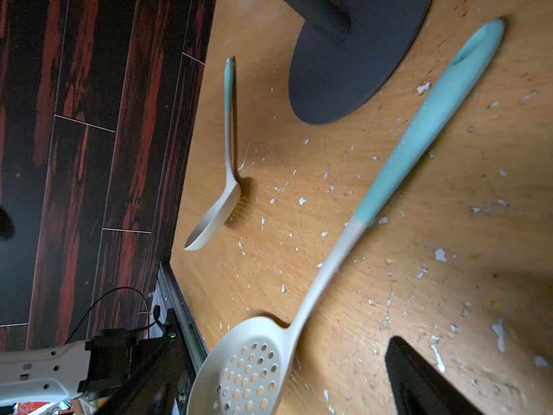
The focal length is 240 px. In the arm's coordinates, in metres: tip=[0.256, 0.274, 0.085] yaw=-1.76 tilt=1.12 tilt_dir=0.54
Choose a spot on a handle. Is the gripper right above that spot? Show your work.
Handle: at (461, 75)
Spot straight below the gripper: (391, 331)
Error right in the image ≈ 0.059 m
Error up in the image ≈ 0.116 m
Image right, in the arm's axes = (cos(yaw), sin(yaw)) = (cos(-1.76), sin(-1.76)) = (-0.188, -0.982)
Image up, in the arm's axes = (-sin(yaw), cos(yaw)) = (0.982, -0.188)
Move = error right × image right + error up × image up = 0.059 × (-0.188, -0.982) + 0.116 × (0.982, -0.188) = (0.103, -0.080) m
Target = tip + move = (0.256, 0.274) + (0.103, -0.080) = (0.359, 0.194) m
Length of the move = √(0.103² + (-0.080)²) = 0.130 m
Lined up (within 0.02 m)? 0.130 ≥ 0.02, so no
